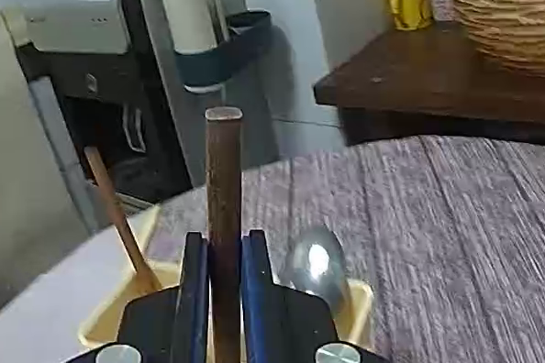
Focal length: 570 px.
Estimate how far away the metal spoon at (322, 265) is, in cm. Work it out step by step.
True size ~ 3.4 cm
Endpoints: (293, 246), (347, 283)
Apparent size = sqrt((347 - 293)**2 + (283 - 246)**2) = 65 px
Depth = focal length * true size / apparent size = 570 * 3.4 / 65 = 29.8 cm
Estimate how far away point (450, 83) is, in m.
0.814
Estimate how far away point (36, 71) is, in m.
1.118
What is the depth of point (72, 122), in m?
1.133
